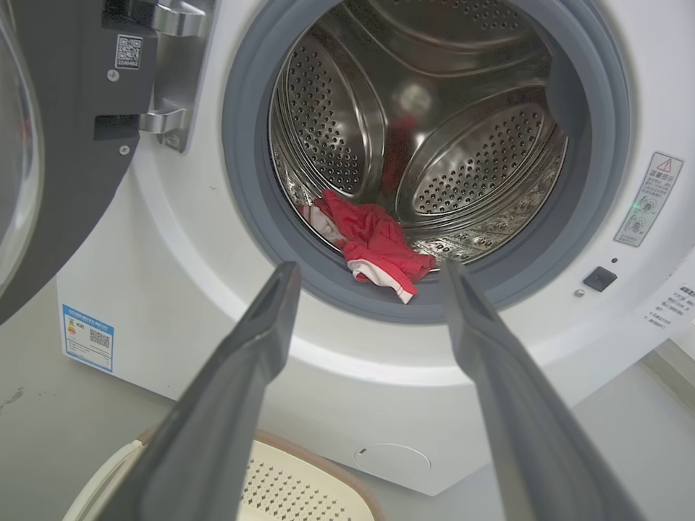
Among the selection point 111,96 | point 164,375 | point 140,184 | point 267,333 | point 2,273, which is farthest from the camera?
point 164,375

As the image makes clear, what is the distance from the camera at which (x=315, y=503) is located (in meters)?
0.455

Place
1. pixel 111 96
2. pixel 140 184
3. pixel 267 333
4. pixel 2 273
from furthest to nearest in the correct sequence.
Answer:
pixel 140 184, pixel 111 96, pixel 2 273, pixel 267 333

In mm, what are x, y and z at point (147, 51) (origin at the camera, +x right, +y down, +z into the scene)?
(-133, -139, 238)

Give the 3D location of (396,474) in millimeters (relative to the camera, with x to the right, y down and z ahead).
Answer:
(75, 331, 550)

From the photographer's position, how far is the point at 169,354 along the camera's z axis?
469 mm

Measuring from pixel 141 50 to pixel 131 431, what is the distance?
49.1 cm

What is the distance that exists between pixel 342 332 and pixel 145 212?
23.8 centimetres

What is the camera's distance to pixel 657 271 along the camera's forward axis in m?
0.293

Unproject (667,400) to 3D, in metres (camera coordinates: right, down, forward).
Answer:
(1.185, 0.524, 1.201)

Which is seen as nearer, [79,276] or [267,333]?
[267,333]

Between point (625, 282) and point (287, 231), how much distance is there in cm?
33.7

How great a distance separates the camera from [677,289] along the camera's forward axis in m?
0.289

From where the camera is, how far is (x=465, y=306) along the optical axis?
86 mm

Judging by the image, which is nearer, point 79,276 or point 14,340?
point 79,276

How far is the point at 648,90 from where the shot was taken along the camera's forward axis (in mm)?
230

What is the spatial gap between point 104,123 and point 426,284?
1.091 feet

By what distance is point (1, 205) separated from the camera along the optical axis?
0.170 metres

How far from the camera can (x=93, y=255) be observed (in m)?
0.396

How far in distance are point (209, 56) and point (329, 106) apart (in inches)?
16.13

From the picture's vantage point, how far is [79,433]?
0.487 metres

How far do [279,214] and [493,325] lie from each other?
327 millimetres

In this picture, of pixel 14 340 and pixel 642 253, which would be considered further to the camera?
pixel 14 340
